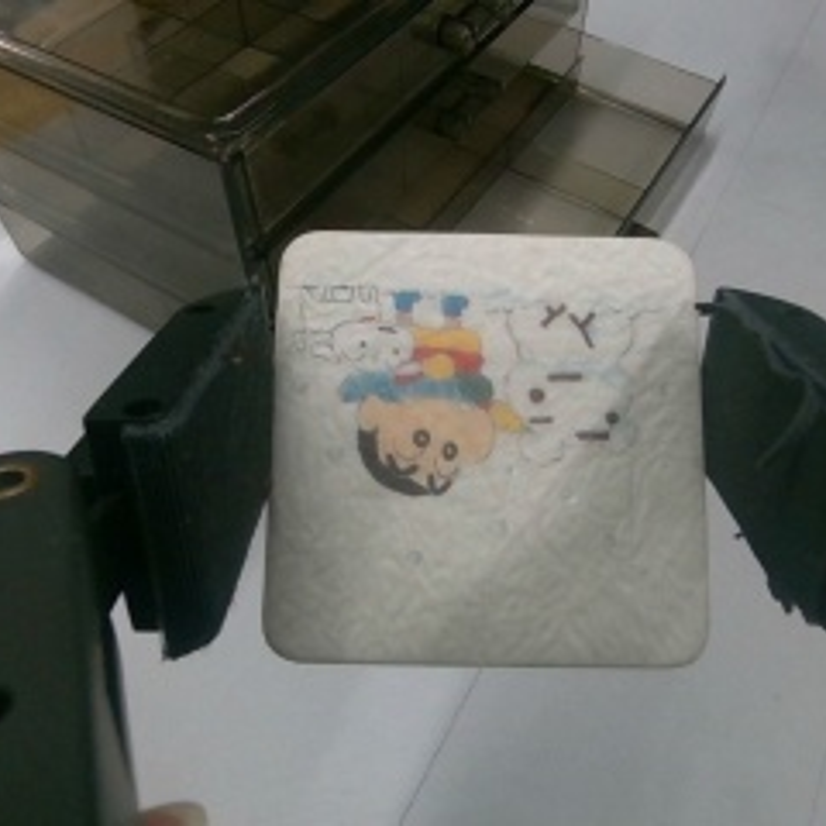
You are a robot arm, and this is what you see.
the small picture card at column 490, row 490 breadth (centimetres) ... 5
the small picture card at column 490, row 490 observed depth (centimetres) ... 9
